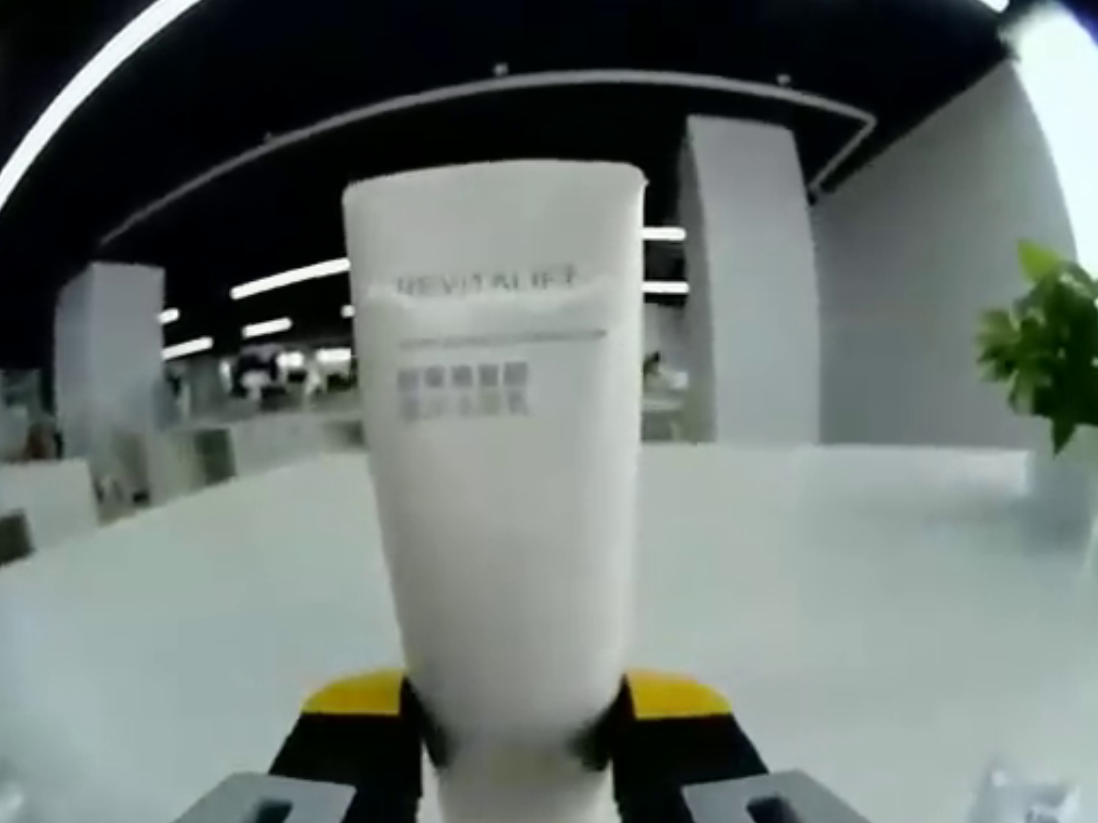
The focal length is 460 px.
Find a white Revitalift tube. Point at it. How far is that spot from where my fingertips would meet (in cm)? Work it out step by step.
Where the fingertips would meet: pixel (558, 661), depth ≈ 12.8 cm
White Revitalift tube: pixel (497, 271), depth ≈ 6.5 cm
Ahead = object depth - fingertip depth = 6.5 - 12.8 = -6.3 cm
Right of the fingertips ≈ -1.5 cm
Down from the fingertips ≈ -8.6 cm
Distance = √(ahead² + right² + down²) = √((-6.3)² + (-1.5)² + (-8.6)²) = 10.8 cm
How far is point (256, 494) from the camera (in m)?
0.618
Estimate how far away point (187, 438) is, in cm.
285.9
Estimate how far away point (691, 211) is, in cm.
238.0
